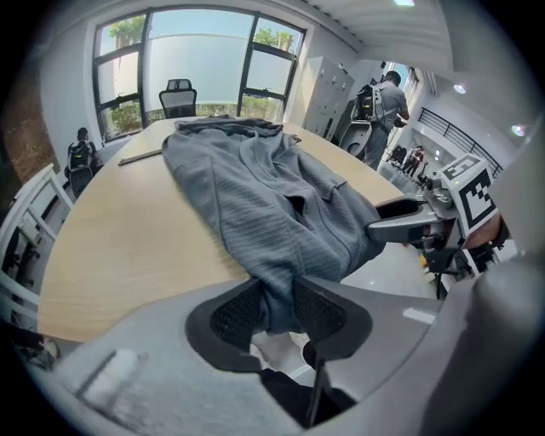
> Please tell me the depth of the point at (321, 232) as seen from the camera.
about 5.9 inches
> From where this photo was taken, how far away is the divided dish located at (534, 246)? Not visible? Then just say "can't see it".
can't see it
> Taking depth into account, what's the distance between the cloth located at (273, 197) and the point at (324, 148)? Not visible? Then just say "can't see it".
about 20.8 inches
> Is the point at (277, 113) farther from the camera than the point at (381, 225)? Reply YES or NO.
YES
